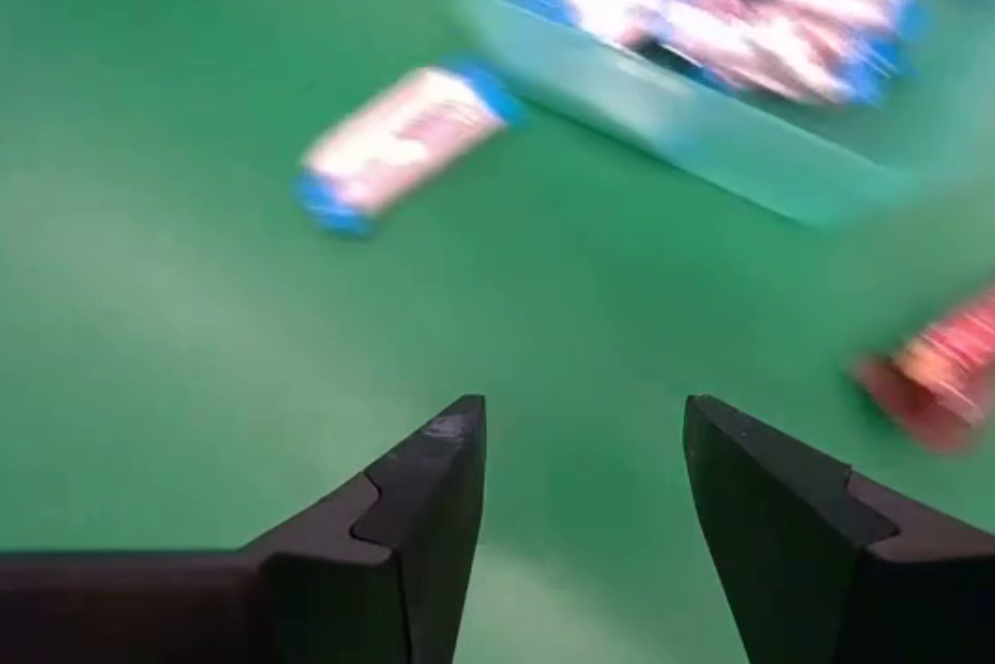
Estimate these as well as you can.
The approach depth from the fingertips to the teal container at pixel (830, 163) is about 4.3in.
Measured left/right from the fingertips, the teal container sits 3.3in right.
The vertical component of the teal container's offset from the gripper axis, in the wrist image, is 1.4in up.
